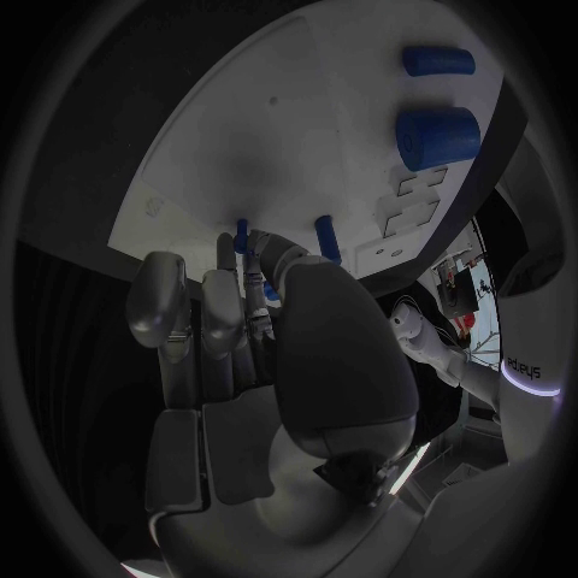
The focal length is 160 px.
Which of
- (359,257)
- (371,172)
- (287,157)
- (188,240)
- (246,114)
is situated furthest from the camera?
(359,257)

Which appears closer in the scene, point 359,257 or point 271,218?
point 271,218

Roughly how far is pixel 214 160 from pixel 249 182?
0.084 feet

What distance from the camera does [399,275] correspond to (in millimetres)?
426

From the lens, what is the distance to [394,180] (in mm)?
114

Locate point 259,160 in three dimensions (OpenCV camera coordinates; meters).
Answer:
(-0.015, -0.059, 0.082)

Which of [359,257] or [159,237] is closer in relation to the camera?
[159,237]

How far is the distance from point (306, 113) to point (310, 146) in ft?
0.058

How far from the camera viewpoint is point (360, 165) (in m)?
0.107

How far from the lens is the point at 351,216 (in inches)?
6.42

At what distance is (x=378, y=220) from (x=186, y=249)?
0.221 metres

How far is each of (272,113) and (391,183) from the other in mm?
126

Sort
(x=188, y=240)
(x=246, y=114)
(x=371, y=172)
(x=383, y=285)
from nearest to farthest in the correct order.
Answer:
(x=246, y=114) → (x=371, y=172) → (x=188, y=240) → (x=383, y=285)

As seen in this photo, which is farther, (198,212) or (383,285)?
(383,285)

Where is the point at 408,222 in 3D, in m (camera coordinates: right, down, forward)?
(0.144, -0.062, 0.150)

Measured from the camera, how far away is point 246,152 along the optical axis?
2.97 inches

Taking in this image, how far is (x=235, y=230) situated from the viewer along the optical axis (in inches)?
5.16

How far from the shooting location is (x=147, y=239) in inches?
4.86

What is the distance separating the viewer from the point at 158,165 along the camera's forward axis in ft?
0.206

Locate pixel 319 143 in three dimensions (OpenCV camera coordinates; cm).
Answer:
(2.0, -6.7, 7.9)

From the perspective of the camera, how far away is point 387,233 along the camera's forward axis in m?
0.161

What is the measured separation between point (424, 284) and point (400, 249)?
1587 mm

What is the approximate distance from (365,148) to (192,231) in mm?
159
